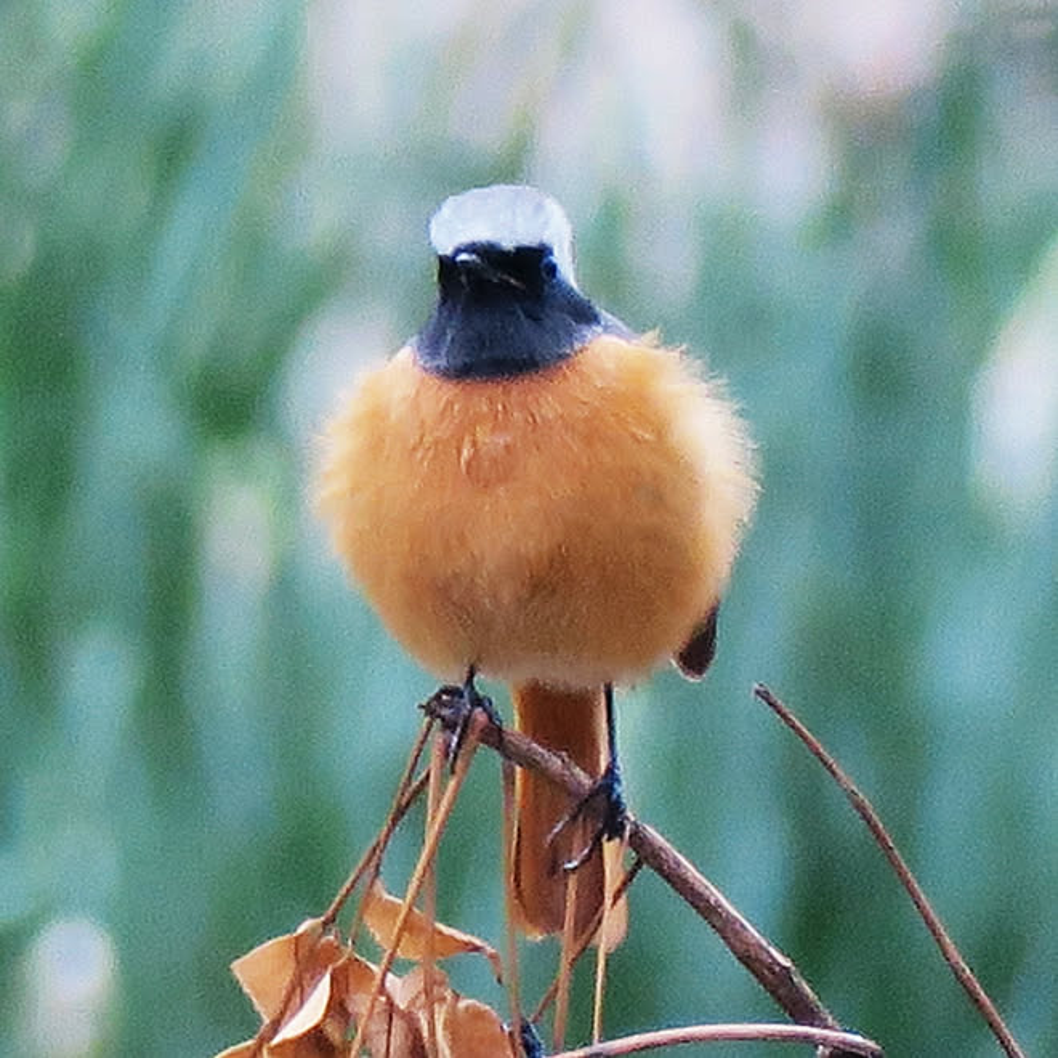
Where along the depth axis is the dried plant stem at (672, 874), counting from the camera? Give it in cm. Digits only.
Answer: 43.4
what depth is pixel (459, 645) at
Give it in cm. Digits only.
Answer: 54.2
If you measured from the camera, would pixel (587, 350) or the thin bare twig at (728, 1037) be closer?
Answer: thin bare twig at (728, 1037)
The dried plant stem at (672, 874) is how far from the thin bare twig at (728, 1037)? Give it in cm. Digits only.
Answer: 3.3
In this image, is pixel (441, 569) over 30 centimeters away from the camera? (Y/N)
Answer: Y
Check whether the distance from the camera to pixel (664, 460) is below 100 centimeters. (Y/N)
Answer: Y
